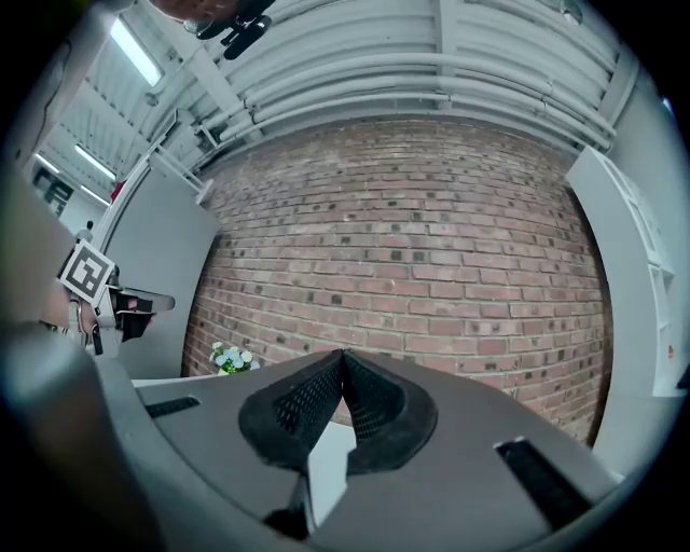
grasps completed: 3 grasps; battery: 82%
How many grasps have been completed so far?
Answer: 3 grasps have been completed.
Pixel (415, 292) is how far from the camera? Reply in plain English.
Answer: Around 510 mm.
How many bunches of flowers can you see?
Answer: There is one bunch of flowers.
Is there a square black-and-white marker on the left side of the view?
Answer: Yes, there is a square black-and-white marker on the left.
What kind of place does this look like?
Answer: An industrial-style indoor room
